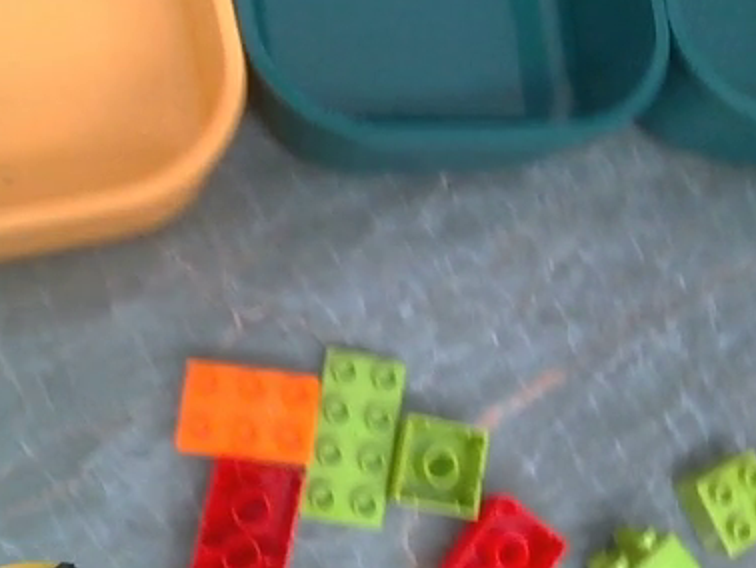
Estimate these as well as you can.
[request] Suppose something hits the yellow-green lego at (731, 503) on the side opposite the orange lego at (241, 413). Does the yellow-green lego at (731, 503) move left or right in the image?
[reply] Left
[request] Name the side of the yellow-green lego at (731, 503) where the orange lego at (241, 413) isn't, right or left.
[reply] Right
